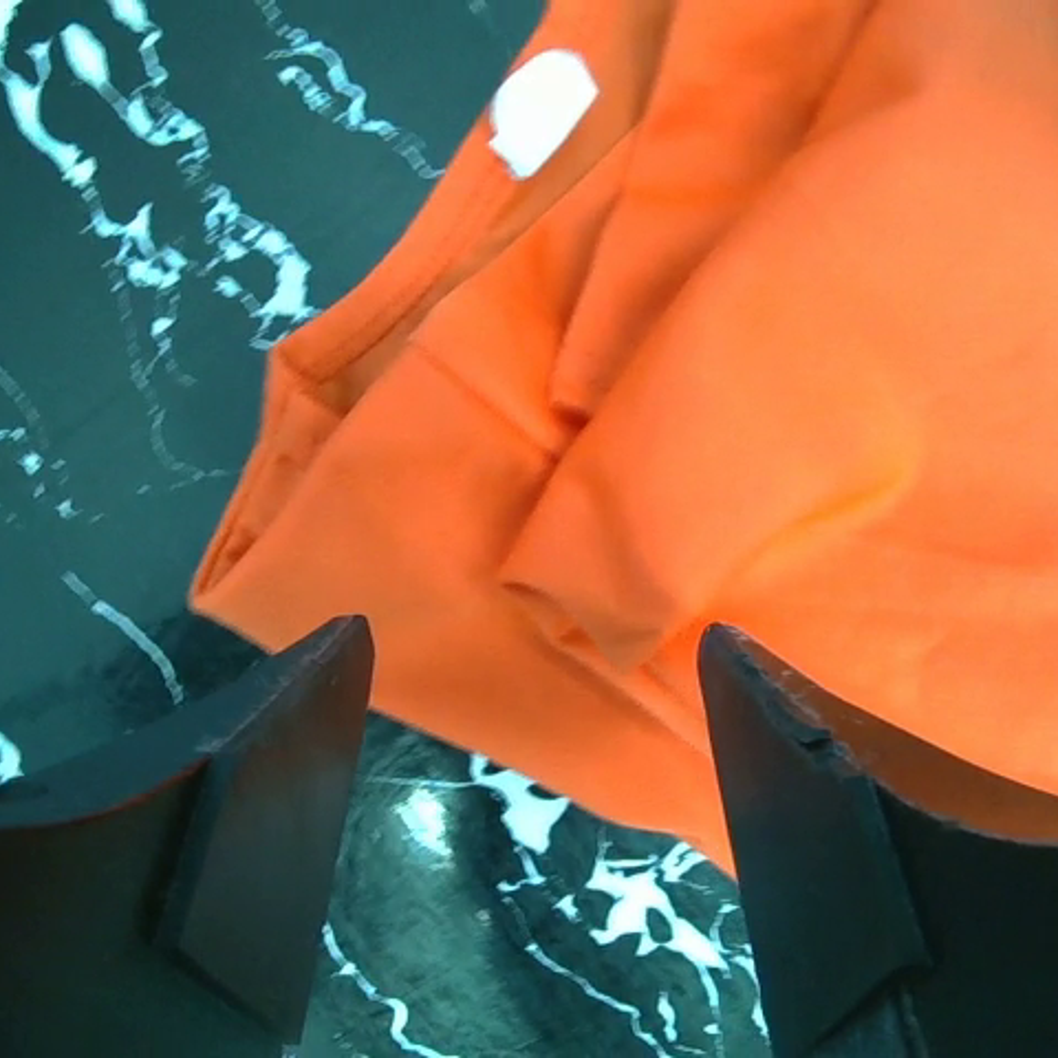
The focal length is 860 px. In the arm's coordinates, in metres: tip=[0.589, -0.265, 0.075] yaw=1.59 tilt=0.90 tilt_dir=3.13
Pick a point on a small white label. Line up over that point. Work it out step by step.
Small white label: pixel (549, 93)
Where the gripper would land: (529, 631)
Error right in the picture ≈ 0.003 m
Error up in the picture ≈ 0.120 m
Picture right, in the arm's axes = (cos(yaw), sin(yaw)) = (cos(1.59), sin(1.59)) = (-0.019, 1.000)
Picture up, in the arm's axes = (-sin(yaw), cos(yaw)) = (-1.000, -0.019)
Move = error right * picture right + error up * picture up = 0.003 * (-0.019, 1.000) + 0.120 * (-1.000, -0.019) = (-0.120, 0.001) m
New position = tip + move = (0.589, -0.265) + (-0.120, 0.001) = (0.469, -0.264) m
Distance to move = sqrt((-0.120)^2 + 0.001^2) = 0.120 m
Already lined up (within 0.02 m)? 0.120 >= 0.02, so no
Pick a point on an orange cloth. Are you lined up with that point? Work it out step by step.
Orange cloth: pixel (843, 358)
Where the gripper would land: (529, 631)
Error right in the picture ≈ 0.058 m
Error up in the picture ≈ 0.054 m
Picture right, in the arm's axes = (cos(yaw), sin(yaw)) = (cos(1.59), sin(1.59)) = (-0.019, 1.000)
Picture up, in the arm's axes = (-sin(yaw), cos(yaw)) = (-1.000, -0.019)
Move = error right * picture right + error up * picture up = 0.058 * (-0.019, 1.000) + 0.054 * (-1.000, -0.019) = (-0.055, 0.057) m
New position = tip + move = (0.589, -0.265) + (-0.055, 0.057) = (0.534, -0.208) m
Distance to move = sqrt((-0.055)^2 + 0.057^2) = 0.079 m
Lined up (within 0.02 m)? 0.079 >= 0.02, so no
